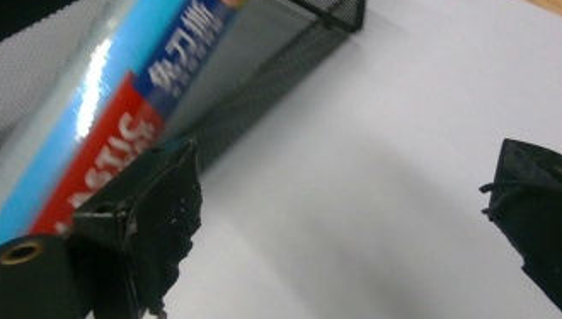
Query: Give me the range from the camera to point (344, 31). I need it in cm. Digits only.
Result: 31.1
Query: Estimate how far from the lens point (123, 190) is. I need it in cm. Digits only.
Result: 7.2
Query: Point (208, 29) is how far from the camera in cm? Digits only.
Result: 20.3
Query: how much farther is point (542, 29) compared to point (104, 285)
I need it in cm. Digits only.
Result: 22.3
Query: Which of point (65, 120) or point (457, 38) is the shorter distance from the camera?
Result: point (65, 120)
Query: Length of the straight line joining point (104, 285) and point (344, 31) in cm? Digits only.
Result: 28.9
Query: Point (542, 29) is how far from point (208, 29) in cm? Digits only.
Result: 27.9
